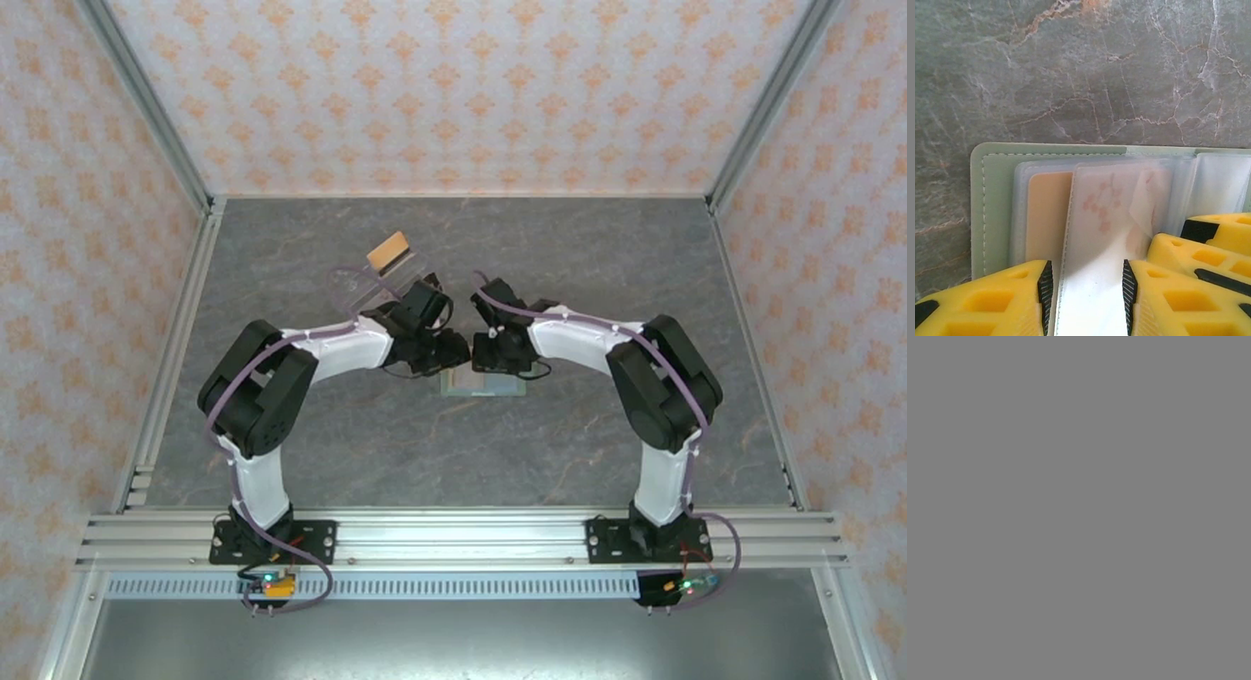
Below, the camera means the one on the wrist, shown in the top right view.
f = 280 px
Q1. Is 0.02 m more than the distance from the fingertips to the card holder @ [994, 204]? Return a boolean.
A1. False

Q2. Is 0.01 m more than the distance from the fingertips to the peach card @ [1046, 212]? Return a boolean.
A2. False

